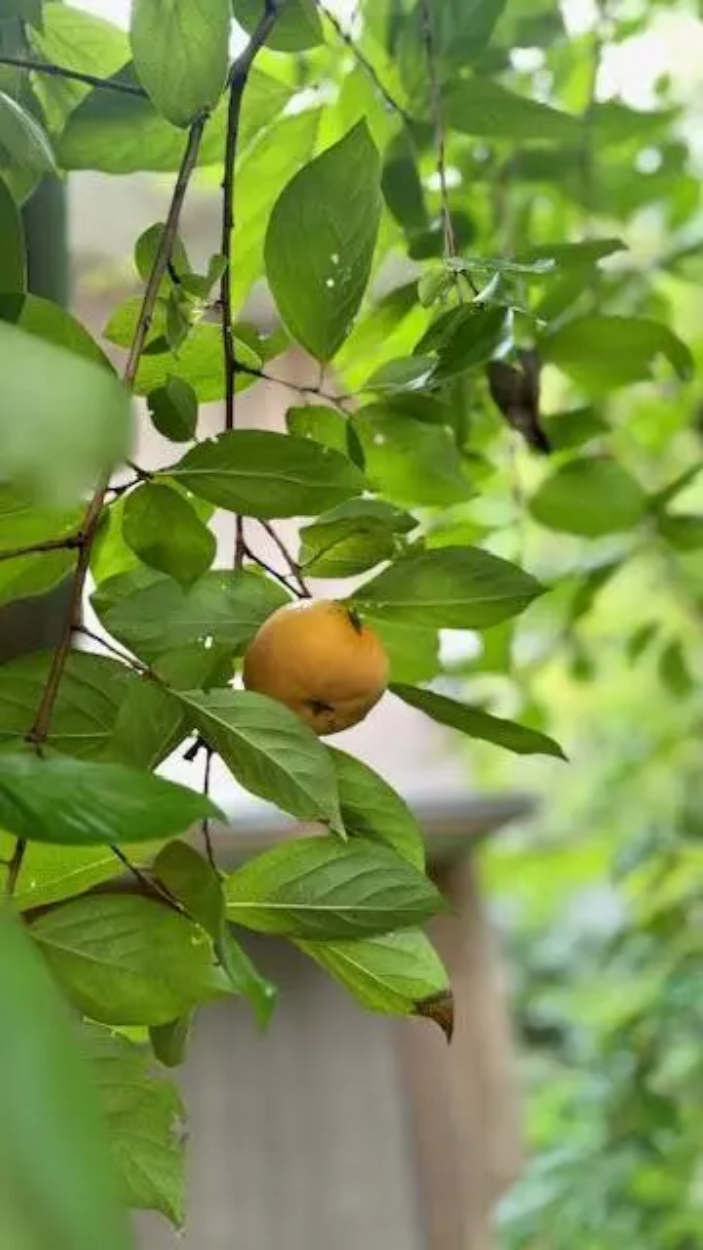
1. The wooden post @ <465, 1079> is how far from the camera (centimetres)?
Approximately 223.1 cm.
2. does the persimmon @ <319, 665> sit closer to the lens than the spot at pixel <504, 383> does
yes
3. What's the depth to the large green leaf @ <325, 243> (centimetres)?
The large green leaf @ <325, 243> sits about 76.7 cm away.
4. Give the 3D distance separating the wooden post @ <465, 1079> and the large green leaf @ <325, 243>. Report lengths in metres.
Roughly 1.579 m in a straight line.
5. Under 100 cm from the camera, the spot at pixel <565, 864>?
no
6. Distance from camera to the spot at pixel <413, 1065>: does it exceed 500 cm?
no
